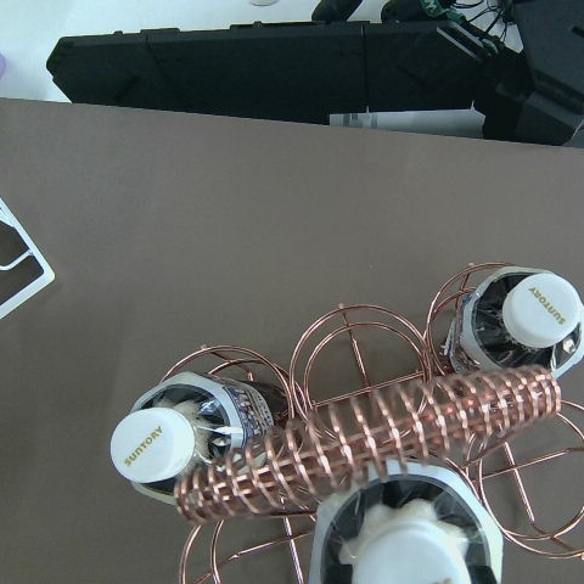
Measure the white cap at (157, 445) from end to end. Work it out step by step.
Real size ≈ 3.3 cm
Edge pixels: (111, 445), (194, 445)
Apparent size = 194 - 111 = 83 px
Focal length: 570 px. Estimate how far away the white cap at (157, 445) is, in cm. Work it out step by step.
Distance from the camera = focal length · real size / apparent size = 570 · 3.3 / 83 = 22.7 cm
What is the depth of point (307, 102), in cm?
55.1
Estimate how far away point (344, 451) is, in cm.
15.7
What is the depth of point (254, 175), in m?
0.494
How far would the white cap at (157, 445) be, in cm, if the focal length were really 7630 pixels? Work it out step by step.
Distance from the camera = focal length · real size / apparent size = 7630 · 3.3 / 83 = 303.4 cm
